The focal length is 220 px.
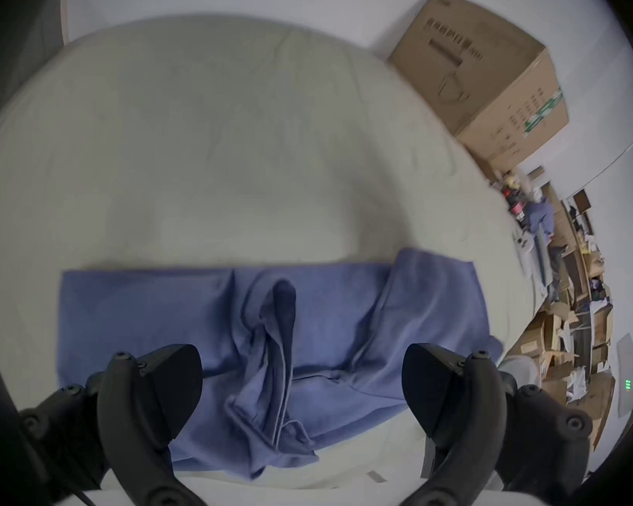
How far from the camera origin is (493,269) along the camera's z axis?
0.37 m

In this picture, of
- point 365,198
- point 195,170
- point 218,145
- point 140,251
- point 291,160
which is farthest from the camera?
point 365,198

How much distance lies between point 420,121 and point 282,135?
449mm

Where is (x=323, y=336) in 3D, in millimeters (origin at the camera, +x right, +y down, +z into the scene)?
(6, 69, 171)

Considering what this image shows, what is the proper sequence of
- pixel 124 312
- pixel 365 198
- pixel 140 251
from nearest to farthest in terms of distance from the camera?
pixel 124 312 < pixel 140 251 < pixel 365 198

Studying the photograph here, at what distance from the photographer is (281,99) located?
28.1cm

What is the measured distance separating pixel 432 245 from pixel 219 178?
0.962 ft

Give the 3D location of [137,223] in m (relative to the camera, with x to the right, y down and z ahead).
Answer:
(-0.160, -0.025, 0.151)

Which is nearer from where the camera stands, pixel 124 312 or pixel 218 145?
pixel 124 312

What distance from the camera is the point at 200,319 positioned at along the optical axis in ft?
0.46

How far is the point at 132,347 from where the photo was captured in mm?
110

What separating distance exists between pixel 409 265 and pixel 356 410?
0.475 feet

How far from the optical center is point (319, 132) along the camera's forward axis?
282 millimetres

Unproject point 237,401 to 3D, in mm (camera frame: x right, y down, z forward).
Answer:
(-52, 103, 121)

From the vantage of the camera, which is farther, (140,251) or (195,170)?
(195,170)

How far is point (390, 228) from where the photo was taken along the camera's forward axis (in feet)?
0.88

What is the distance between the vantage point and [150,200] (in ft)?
0.53

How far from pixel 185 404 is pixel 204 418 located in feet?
0.26

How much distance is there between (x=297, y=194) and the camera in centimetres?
22.8

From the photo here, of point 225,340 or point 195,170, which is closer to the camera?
point 225,340

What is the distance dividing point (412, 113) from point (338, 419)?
2.151 feet

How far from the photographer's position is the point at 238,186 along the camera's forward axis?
204mm

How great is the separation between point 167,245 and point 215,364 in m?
0.11
